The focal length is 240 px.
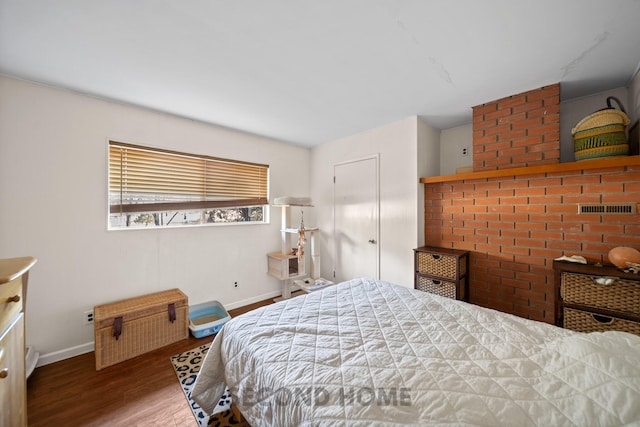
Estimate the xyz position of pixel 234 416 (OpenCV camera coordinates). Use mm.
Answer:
(-562, 1333, 1569)

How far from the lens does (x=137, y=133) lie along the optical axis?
8.27ft

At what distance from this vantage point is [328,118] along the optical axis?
2867mm

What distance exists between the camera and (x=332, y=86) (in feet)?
7.01

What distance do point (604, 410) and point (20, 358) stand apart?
96.9 inches

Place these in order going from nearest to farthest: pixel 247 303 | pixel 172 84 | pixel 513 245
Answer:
pixel 172 84 < pixel 513 245 < pixel 247 303

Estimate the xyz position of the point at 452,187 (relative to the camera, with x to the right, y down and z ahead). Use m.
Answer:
(1.56, -0.31, 2.81)

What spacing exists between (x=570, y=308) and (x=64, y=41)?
13.2 feet

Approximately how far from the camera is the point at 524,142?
2318 millimetres

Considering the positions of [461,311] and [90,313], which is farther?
[90,313]

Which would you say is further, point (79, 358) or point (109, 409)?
point (79, 358)

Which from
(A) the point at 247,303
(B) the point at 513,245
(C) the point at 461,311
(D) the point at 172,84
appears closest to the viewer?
(C) the point at 461,311

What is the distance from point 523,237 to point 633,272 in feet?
2.39

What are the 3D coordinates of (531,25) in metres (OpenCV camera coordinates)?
(1.27, -1.13, 1.44)

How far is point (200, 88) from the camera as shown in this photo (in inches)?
83.6

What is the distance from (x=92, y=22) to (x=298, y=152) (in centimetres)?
281

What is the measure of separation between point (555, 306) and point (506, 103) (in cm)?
191

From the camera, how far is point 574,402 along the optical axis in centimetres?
81

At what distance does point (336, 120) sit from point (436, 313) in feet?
7.62

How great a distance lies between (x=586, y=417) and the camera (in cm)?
75

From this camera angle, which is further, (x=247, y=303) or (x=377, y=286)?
(x=247, y=303)

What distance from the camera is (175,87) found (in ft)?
6.89

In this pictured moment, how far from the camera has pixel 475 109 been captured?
2.59 meters
